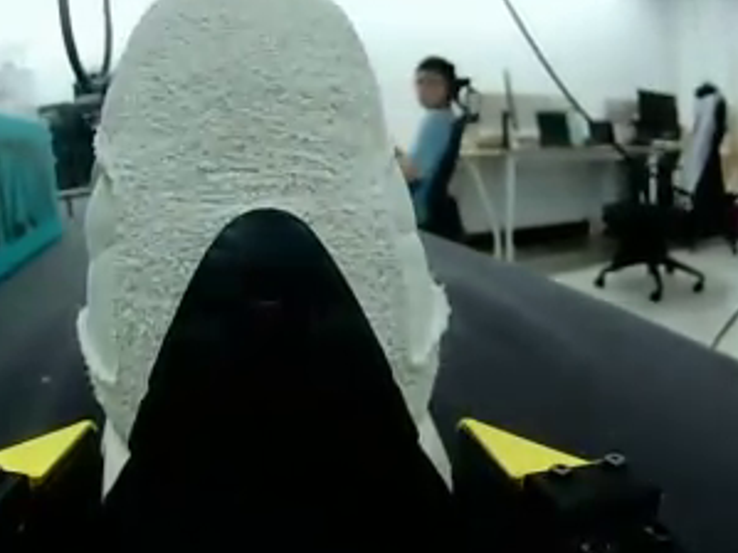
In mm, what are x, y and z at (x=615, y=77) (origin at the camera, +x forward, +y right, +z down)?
(3831, 2146, -1613)

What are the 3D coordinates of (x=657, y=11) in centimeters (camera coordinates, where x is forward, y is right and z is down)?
(388.5, 282.4, -238.0)

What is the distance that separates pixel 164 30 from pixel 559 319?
0.738 feet

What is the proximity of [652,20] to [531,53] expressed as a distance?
161.1 centimetres

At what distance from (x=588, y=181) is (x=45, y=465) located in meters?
4.31

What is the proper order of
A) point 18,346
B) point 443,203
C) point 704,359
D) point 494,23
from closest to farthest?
point 704,359 < point 18,346 < point 443,203 < point 494,23

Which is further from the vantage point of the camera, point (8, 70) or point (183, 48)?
point (8, 70)

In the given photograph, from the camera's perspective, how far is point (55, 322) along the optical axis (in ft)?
0.87

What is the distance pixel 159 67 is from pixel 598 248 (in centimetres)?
392.1

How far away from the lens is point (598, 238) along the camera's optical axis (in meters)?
3.86

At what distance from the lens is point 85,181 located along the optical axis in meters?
2.43

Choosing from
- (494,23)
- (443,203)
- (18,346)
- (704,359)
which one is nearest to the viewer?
(704,359)

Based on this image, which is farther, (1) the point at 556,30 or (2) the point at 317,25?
(1) the point at 556,30

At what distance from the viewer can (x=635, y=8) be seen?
3800 millimetres

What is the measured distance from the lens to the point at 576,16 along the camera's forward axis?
142.54 inches

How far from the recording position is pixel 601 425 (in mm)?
154

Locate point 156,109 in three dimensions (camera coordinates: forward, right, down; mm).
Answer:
(77, -34, -27)

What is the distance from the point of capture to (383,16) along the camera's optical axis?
124.22 inches

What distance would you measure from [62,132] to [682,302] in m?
3.41

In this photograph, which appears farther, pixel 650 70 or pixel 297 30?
pixel 650 70

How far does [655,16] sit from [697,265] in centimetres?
248.6

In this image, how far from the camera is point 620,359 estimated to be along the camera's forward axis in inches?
7.82

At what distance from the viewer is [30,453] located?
7.8 cm
